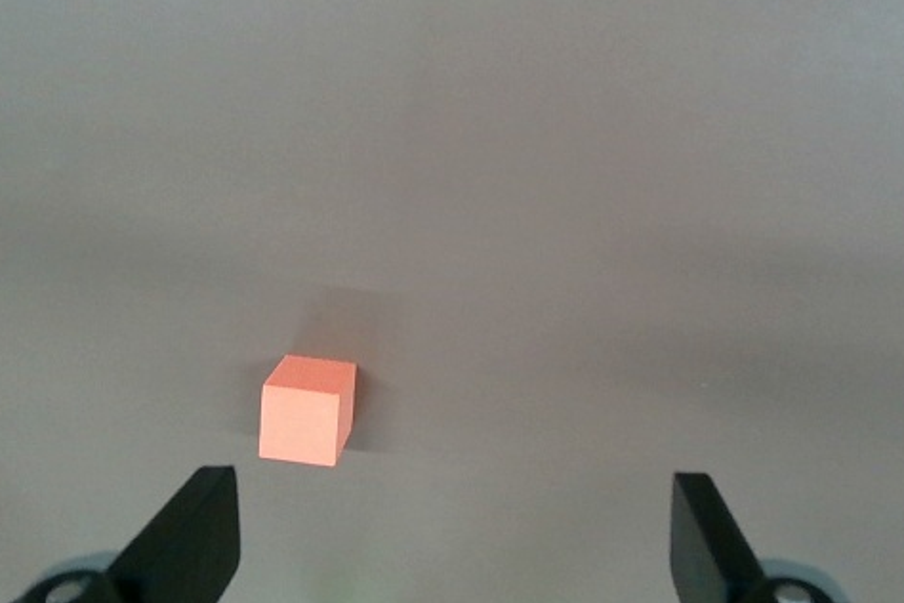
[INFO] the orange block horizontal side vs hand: Left
